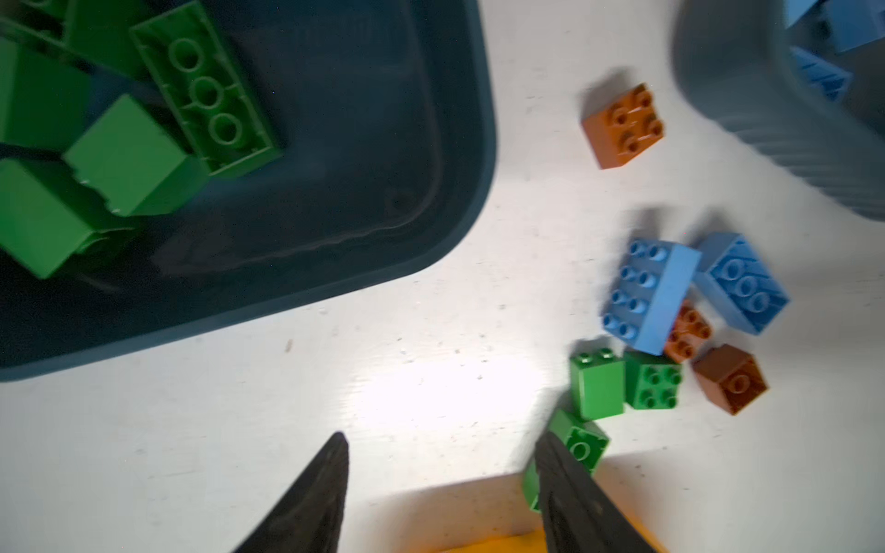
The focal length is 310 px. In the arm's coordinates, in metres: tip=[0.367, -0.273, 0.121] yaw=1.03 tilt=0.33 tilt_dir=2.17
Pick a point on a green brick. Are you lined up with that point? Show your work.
Green brick: pixel (597, 369)
Spot straight below the gripper: (413, 323)
Gap right in the picture ≈ 0.120 m
Gap up in the picture ≈ -0.032 m
Picture right, in the arm's axes = (cos(yaw), sin(yaw)) = (cos(1.03), sin(1.03)) = (0.515, 0.857)
Picture up, in the arm's axes = (-sin(yaw), cos(yaw)) = (-0.857, 0.515)
Move = gap right × picture right + gap up × picture up = 0.120 × (0.515, 0.857) + (-0.032) × (-0.857, 0.515) = (0.089, 0.086) m
New position = tip + move = (0.367, -0.273) + (0.089, 0.086) = (0.456, -0.187) m
Distance to move = √(0.089² + 0.086²) = 0.124 m
Lined up (within 0.02 m)? 0.124 ≥ 0.02, so no
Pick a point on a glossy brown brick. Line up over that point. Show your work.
Glossy brown brick: pixel (693, 331)
Spot straight below the gripper: (413, 323)
Gap right in the picture ≈ 0.183 m
Gap up in the picture ≈ -0.007 m
Picture right, in the arm's axes = (cos(yaw), sin(yaw)) = (cos(1.03), sin(1.03)) = (0.515, 0.857)
Picture up, in the arm's axes = (-sin(yaw), cos(yaw)) = (-0.857, 0.515)
Move = gap right × picture right + gap up × picture up = 0.183 × (0.515, 0.857) + (-0.007) × (-0.857, 0.515) = (0.100, 0.153) m
New position = tip + move = (0.367, -0.273) + (0.100, 0.153) = (0.467, -0.120) m
Distance to move = √(0.100² + 0.153²) = 0.183 m
Lined up before the move (within 0.02 m)? 0.183 ≥ 0.02, so no
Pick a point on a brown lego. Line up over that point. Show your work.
Brown lego: pixel (625, 127)
Spot straight below the gripper: (413, 323)
Gap right in the picture ≈ 0.121 m
Gap up in the picture ≈ 0.110 m
Picture right, in the arm's axes = (cos(yaw), sin(yaw)) = (cos(1.03), sin(1.03)) = (0.515, 0.857)
Picture up, in the arm's axes = (-sin(yaw), cos(yaw)) = (-0.857, 0.515)
Move = gap right × picture right + gap up × picture up = 0.121 × (0.515, 0.857) + 0.110 × (-0.857, 0.515) = (-0.032, 0.160) m
New position = tip + move = (0.367, -0.273) + (-0.032, 0.160) = (0.335, -0.113) m
Distance to move = √((-0.032)² + 0.160²) = 0.163 m
Lined up before the move (within 0.02 m)? 0.163 ≥ 0.02, so no
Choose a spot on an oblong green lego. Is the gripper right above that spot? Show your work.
Oblong green lego: pixel (195, 70)
Spot straight below the gripper: (413, 323)
Gap right in the picture ≈ -0.098 m
Gap up in the picture ≈ 0.125 m
Picture right, in the arm's axes = (cos(yaw), sin(yaw)) = (cos(1.03), sin(1.03)) = (0.515, 0.857)
Picture up, in the arm's axes = (-sin(yaw), cos(yaw)) = (-0.857, 0.515)
Move = gap right × picture right + gap up × picture up = -0.098 × (0.515, 0.857) + 0.125 × (-0.857, 0.515) = (-0.158, -0.020) m
New position = tip + move = (0.367, -0.273) + (-0.158, -0.020) = (0.209, -0.293) m
Distance to move = √((-0.158)² + (-0.020)²) = 0.159 m
Lined up (within 0.02 m)? 0.159 ≥ 0.02, so no
